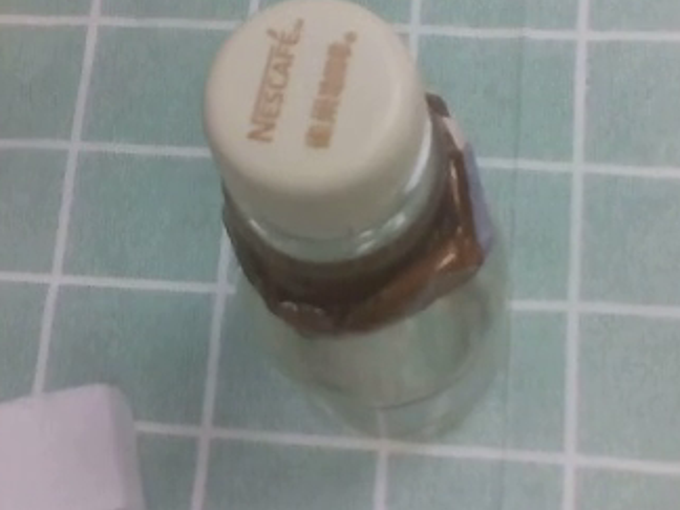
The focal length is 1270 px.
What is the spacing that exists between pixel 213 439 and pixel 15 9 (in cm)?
14.6

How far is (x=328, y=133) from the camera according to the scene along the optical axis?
0.18 m

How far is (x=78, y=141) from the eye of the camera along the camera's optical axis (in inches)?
14.62

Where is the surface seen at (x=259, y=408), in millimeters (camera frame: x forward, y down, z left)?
(345, 42, 22)

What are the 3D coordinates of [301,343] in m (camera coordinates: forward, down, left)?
(0.246, 0.017, 0.008)

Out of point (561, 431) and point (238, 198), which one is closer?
point (238, 198)

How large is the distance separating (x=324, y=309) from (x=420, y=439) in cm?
12.0

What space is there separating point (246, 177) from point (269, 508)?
173 millimetres

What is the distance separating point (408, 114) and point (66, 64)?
0.22 meters

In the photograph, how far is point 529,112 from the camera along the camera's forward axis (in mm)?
360

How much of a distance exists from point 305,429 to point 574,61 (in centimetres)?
12.9

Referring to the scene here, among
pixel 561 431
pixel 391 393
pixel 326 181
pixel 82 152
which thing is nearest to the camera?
pixel 326 181

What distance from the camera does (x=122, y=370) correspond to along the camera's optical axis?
351 millimetres

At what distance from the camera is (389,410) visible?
294mm

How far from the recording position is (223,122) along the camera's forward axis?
0.600ft

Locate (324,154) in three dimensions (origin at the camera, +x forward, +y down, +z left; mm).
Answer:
(180, -14, 2)

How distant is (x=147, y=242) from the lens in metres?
0.36

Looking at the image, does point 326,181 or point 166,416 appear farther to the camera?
point 166,416

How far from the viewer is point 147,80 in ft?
1.23

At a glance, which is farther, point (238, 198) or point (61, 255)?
point (61, 255)

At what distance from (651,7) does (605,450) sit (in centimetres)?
12.8

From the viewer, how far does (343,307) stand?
0.742 feet

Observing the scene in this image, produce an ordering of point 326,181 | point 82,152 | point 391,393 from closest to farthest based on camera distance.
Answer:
point 326,181
point 391,393
point 82,152
